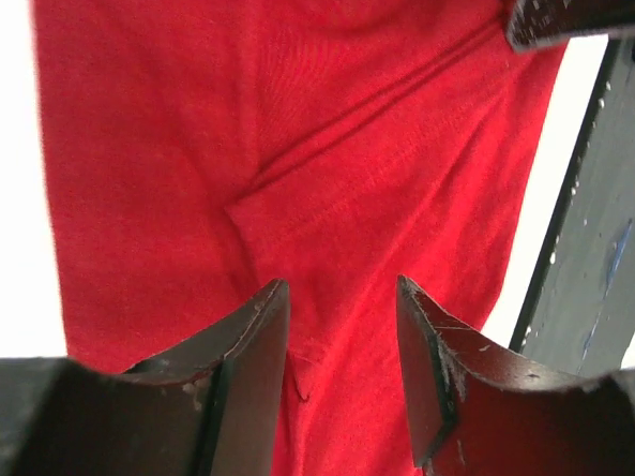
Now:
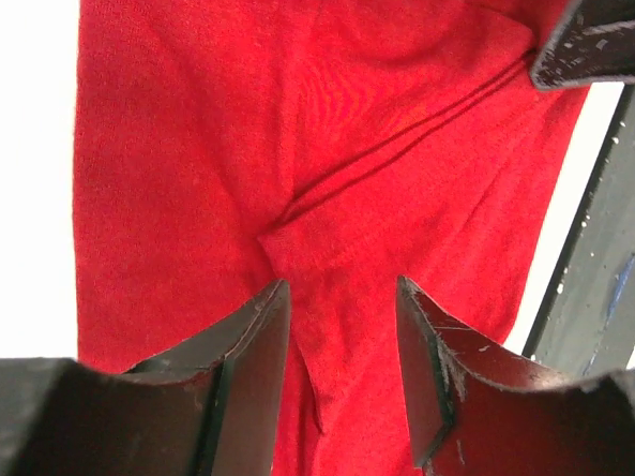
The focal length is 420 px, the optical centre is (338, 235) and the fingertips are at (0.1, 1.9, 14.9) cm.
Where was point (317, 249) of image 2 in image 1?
[285, 219]
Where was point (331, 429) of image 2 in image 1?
[311, 396]
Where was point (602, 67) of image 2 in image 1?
[571, 24]
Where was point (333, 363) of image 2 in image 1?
[306, 330]
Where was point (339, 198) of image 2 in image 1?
[306, 168]
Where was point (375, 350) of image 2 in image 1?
[349, 317]
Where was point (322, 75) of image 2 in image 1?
[279, 48]
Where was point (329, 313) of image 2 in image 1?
[299, 281]
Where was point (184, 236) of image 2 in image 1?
[153, 211]
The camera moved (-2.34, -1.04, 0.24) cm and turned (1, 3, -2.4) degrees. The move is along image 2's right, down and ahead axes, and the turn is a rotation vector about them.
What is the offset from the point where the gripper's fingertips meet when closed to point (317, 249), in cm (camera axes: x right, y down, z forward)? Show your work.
In image 1: (285, 219)
Lens distortion: small
Without the rotation = (285, 219) rotated by (-1, -3, 2.4) degrees = (263, 224)
Parallax in x = 263 - 317 = -54 px
Pixels from centre = 263 - 338 = -75 px
Depth = (focal length * move right - pixels from centre * move ahead) / parallax = (420 * (-2.34) - (-75) * 0.24) / (-54) = (-982.8 - (-18)) / (-54) = -964.8 / (-54) = 17.9 cm
Right of the camera = (x - centre x) * depth / focal length = (317 - 338) * 17.9 / 420 = -0.9 cm
Down from the camera = (y - centre y) * depth / focal length = (249 - 235) * 17.9 / 420 = 0.6 cm
Offset = (right, down, depth) - fingertips = (-0.9, 0.6, 17.9) - (0.1, 1.9, 14.9) = (-1.0, -1.3, 3.0) cm
Between the fingers? no
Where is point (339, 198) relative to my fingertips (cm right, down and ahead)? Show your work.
In image 1: (306, 168)
Lens distortion: small
Without the rotation = (306, 168) rotated by (-1, -3, 2.4) degrees = (287, 173)
Parallax in x = 287 - 339 = -52 px
Pixels from centre = 287 - 338 = -51 px
Depth = (focal length * move right - pixels from centre * move ahead) / parallax = (420 * (-2.34) - (-51) * 0.24) / (-52) = (-982.8 - (-12.24)) / (-52) = -970.56 / (-52) = 18.7 cm
Right of the camera = (x - centre x) * depth / focal length = (339 - 338) * 18.7 / 420 = 0.0 cm
Down from the camera = (y - centre y) * depth / focal length = (198 - 235) * 18.7 / 420 = -1.6 cm
Offset = (right, down, depth) - fingertips = (0.0, -1.6, 18.7) - (0.1, 1.9, 14.9) = (-0.1, -3.5, 3.8) cm
Between the fingers? no
